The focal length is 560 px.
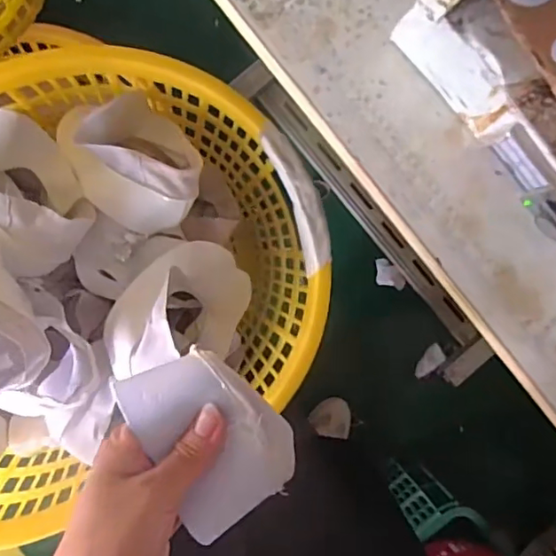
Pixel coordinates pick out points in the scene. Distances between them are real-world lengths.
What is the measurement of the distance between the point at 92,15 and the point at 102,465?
3.674 ft

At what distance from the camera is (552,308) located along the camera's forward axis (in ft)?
1.678

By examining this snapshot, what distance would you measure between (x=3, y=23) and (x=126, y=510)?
1.695 ft

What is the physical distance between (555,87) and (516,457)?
1115mm

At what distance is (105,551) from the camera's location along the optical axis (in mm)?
263

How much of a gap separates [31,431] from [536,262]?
1.976 ft

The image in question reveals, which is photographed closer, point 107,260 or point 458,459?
point 107,260

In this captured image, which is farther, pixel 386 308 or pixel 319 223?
pixel 386 308

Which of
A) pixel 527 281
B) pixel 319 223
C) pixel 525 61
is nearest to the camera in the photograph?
pixel 525 61

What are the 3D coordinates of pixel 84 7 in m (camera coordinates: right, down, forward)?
(-0.394, -0.551, 1.149)

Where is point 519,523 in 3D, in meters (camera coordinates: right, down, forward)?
(0.551, 0.561, 1.281)

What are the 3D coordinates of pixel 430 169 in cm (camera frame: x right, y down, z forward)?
(13.4, -9.5, 49.5)

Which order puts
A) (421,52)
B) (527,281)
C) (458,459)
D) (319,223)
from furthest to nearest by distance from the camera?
(458,459) → (319,223) → (527,281) → (421,52)

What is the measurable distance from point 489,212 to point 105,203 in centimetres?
39.7

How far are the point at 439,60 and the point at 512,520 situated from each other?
3.871ft

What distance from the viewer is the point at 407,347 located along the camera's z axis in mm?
1393

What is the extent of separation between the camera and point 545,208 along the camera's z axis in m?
0.450

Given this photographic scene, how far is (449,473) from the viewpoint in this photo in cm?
135.1

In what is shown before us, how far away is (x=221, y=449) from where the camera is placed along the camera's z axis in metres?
0.314

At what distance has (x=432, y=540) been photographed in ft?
3.200

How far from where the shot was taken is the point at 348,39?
481 mm

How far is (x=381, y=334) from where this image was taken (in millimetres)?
1400

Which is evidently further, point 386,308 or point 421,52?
point 386,308
